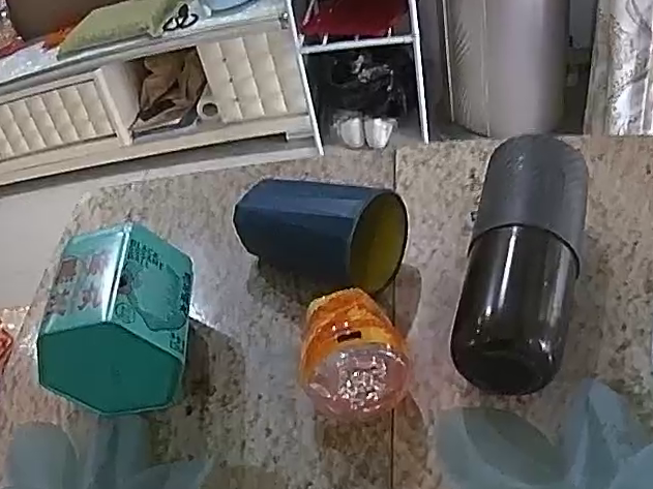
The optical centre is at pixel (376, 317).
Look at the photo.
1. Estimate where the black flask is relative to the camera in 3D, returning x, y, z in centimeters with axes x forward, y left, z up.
38.7, -9.2, 7.1
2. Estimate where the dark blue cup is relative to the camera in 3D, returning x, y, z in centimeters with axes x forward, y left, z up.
41.3, 3.2, 5.9
